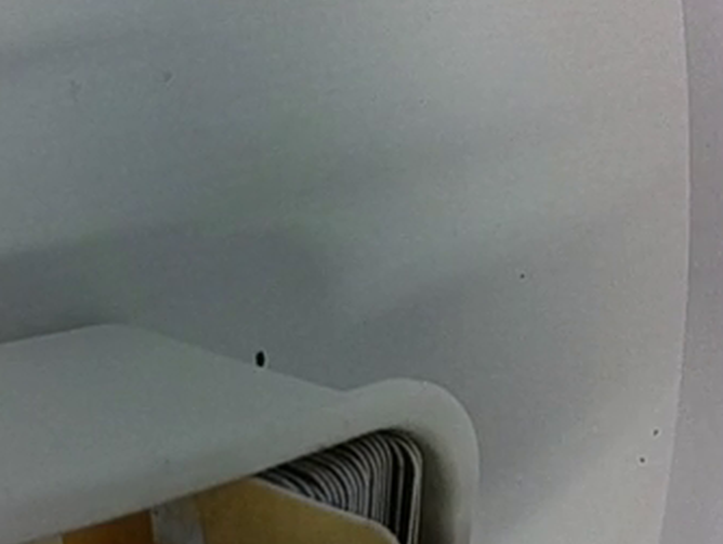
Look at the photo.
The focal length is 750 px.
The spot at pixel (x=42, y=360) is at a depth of 3.7 inches.
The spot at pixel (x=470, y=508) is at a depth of 3.4 inches.
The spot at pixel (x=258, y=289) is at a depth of 5.2 inches.
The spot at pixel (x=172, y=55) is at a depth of 4.4 inches.
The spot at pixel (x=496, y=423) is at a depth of 7.4 inches.
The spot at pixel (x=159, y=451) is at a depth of 2.6 inches.
